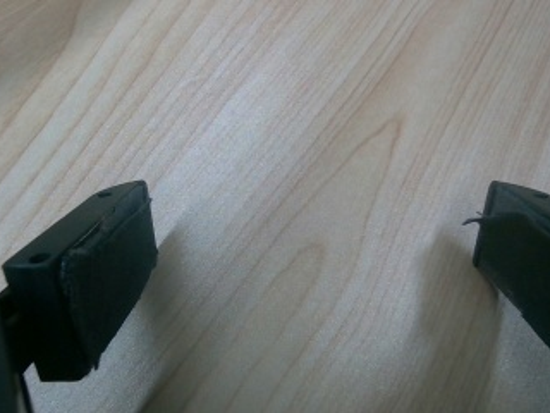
**Camera distance of point (x=473, y=386) in cm?**
8.5 centimeters

**Camera distance of point (x=286, y=42) in cm?**
13.1 centimeters

**Camera distance of point (x=260, y=114) in cm?**
11.8 centimeters

**Camera distance of point (x=100, y=276) in cm?**
6.9 centimeters

**Camera distance of point (x=315, y=141) in cm?**
11.3 centimeters

**Camera distance of point (x=239, y=50) in cm?**
12.9 centimeters

**Depth reading at point (x=442, y=85) in cm?**
12.1 centimeters

